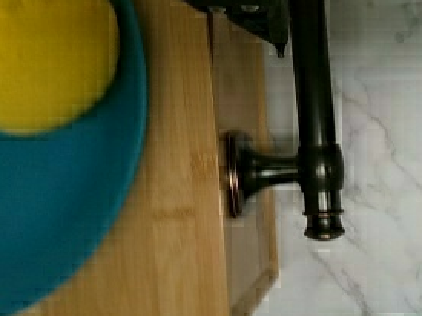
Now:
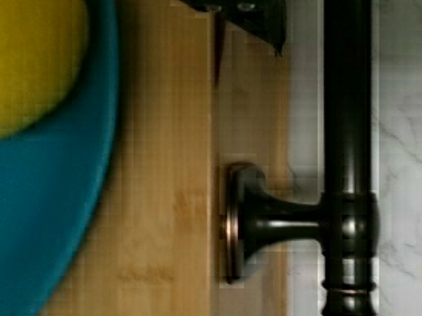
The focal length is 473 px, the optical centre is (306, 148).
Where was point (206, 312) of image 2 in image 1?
[222, 236]
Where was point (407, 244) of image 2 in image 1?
[369, 185]
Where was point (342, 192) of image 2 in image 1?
[313, 144]
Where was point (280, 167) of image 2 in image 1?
[263, 133]
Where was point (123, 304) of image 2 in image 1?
[160, 237]
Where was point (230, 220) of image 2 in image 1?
[231, 173]
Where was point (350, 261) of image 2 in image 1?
[323, 194]
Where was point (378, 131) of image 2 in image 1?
[339, 97]
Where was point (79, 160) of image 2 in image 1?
[119, 134]
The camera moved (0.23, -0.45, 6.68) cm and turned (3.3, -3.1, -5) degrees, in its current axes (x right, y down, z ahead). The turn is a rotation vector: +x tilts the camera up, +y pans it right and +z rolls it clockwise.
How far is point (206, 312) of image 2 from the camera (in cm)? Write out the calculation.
Match in image 1: (222, 236)
Lens distortion: small
Corrected for the turn = (222, 236) rotated by (-3.3, 3.1, 5) degrees = (239, 257)
Disparity in y = 257 − 312 = -55 px
Pixels from centre = 257 − 148 = 109 px
Depth = (focal length × move down − pixels from centre × move ahead) ÷ disparity = (473 × (-0.45) − 109 × 6.68) ÷ (-55) = (-212.85 − 728.12) ÷ (-55) = -940.97 ÷ (-55) = 17.1 cm
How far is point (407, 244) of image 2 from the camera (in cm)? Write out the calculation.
Match in image 1: (369, 185)
Lens distortion: small
Corrected for the turn = (369, 185) rotated by (-3.3, 3.1, 5) degrees = (391, 220)
Disparity in y = 220 − 244 = -24 px
Pixels from centre = 220 − 148 = 72 px
Depth = (focal length × move down − pixels from centre × move ahead) ÷ disparity = (473 × (-0.45) − 72 × 6.68) ÷ (-24) = (-212.85 − 480.96) ÷ (-24) = -693.81 ÷ (-24) = 28.9 cm
